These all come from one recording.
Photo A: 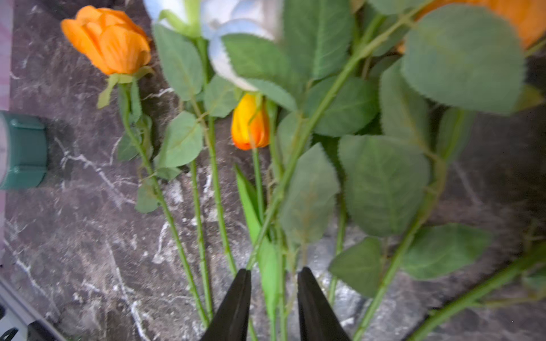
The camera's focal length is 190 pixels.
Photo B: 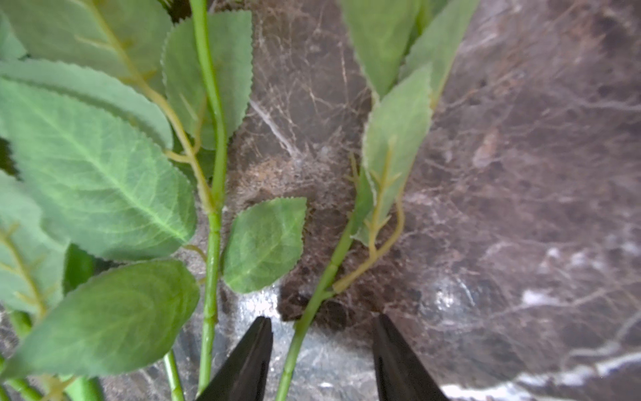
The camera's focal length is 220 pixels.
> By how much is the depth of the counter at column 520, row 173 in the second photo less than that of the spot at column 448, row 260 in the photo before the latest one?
34 millimeters
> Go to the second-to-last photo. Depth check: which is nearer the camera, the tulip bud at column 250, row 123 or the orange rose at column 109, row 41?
the tulip bud
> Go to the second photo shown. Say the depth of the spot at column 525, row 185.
around 82 millimeters
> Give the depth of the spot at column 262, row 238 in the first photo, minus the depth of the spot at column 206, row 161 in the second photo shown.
50 millimeters
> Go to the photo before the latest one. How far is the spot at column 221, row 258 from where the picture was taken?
around 194 millimeters
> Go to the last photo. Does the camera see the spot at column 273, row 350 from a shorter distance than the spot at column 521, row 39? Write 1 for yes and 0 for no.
0
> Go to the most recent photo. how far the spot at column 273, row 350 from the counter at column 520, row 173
around 126 millimeters
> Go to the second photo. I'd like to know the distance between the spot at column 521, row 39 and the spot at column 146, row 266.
around 155 millimeters
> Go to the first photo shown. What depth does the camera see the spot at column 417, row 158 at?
around 107 millimeters
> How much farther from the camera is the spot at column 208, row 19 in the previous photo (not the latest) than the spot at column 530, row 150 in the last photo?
33 millimeters
